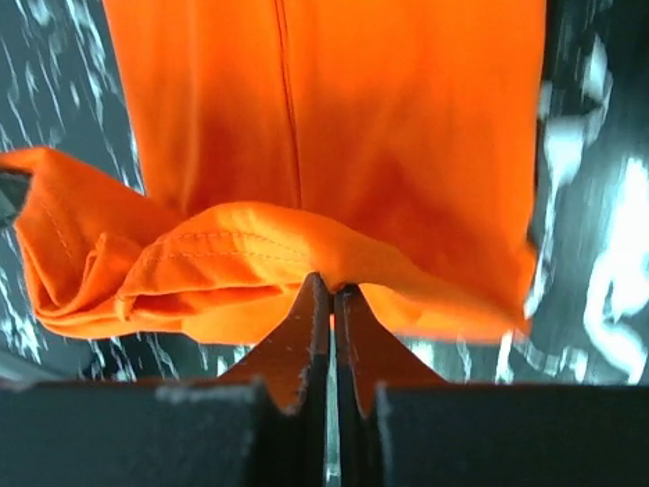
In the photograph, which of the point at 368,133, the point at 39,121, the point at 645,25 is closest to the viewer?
the point at 645,25

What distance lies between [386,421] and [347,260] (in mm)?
123

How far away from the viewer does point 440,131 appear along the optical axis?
20.5 cm

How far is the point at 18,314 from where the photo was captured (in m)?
0.487

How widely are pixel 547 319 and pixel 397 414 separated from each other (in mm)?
218

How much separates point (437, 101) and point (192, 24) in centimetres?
11.6

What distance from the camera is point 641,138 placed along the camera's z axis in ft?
0.592

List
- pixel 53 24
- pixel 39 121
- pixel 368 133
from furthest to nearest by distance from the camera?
pixel 39 121
pixel 53 24
pixel 368 133

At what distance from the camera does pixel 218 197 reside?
0.884 ft

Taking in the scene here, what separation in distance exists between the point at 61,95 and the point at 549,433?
350 mm

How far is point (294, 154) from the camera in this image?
9.53 inches

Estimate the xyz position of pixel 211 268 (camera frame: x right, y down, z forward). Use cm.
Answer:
(-3.7, 0.8, 17.9)

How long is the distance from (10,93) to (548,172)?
1.079 ft

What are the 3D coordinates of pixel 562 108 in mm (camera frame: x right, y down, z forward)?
(85, -48, 189)

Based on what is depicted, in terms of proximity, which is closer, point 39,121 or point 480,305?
point 480,305

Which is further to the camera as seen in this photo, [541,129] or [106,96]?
[106,96]

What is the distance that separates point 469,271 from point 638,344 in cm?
7.3

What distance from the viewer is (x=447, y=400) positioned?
0.111ft

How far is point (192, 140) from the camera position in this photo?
0.870ft

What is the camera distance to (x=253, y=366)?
0.281 ft

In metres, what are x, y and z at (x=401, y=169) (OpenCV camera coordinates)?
(0.031, -0.030, 0.219)

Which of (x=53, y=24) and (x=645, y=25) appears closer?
(x=645, y=25)

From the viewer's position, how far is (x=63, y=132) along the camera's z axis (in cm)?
33.7
